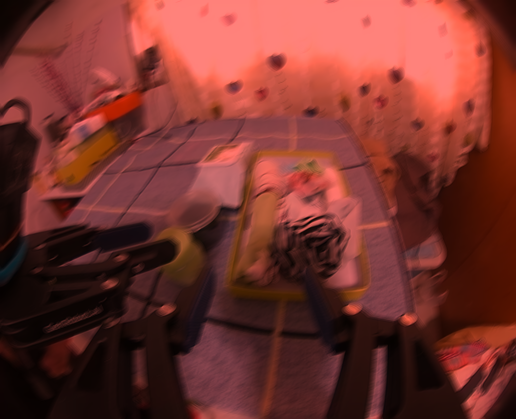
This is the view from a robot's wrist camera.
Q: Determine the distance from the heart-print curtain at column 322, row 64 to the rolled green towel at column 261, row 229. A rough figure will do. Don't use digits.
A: sixty-five centimetres
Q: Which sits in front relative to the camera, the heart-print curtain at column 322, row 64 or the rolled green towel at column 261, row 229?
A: the rolled green towel
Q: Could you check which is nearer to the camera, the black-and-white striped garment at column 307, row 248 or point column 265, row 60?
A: the black-and-white striped garment at column 307, row 248
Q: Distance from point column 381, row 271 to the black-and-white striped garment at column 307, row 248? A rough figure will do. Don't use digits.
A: twelve centimetres
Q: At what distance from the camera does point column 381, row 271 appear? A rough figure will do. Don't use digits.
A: twenty-two centimetres
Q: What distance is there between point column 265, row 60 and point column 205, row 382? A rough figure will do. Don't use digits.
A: eighty-five centimetres
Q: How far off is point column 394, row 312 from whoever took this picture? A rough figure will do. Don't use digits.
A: seventeen centimetres
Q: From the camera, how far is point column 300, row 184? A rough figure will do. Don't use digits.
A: twenty-six centimetres
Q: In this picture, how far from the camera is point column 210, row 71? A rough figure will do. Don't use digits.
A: fifty-five centimetres
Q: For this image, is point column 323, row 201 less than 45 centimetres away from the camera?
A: yep
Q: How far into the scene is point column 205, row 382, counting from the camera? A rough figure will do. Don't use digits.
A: fifteen centimetres
